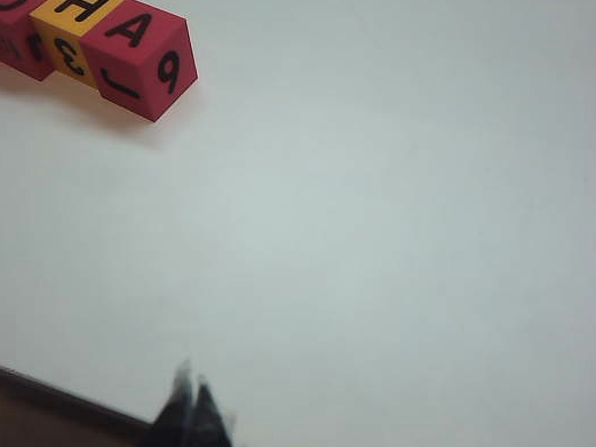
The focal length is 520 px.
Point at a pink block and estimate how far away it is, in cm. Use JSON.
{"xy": [137, 52], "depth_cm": 32.2}
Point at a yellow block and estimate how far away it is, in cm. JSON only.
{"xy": [64, 18], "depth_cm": 34.7}
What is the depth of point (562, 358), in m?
0.248
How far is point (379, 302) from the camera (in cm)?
27.0
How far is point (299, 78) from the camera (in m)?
0.371
